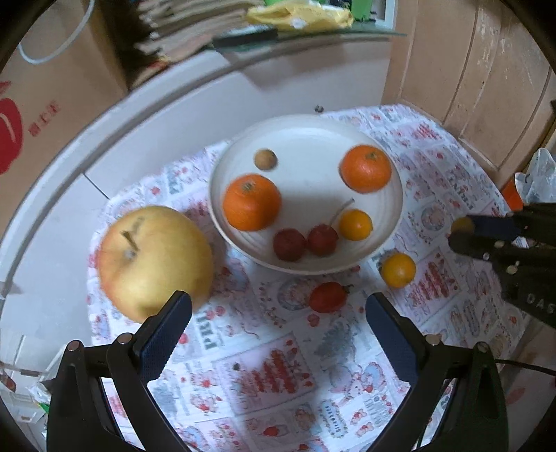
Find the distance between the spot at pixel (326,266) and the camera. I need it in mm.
Approximately 169 mm.
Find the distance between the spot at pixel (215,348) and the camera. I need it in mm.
Approximately 153 mm.
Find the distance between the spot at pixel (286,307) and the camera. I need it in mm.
Approximately 167 mm.
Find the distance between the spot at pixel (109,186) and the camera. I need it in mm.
Approximately 230 mm.
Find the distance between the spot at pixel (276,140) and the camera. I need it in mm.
Approximately 242 mm.
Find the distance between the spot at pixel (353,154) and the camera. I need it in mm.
Approximately 185 mm.
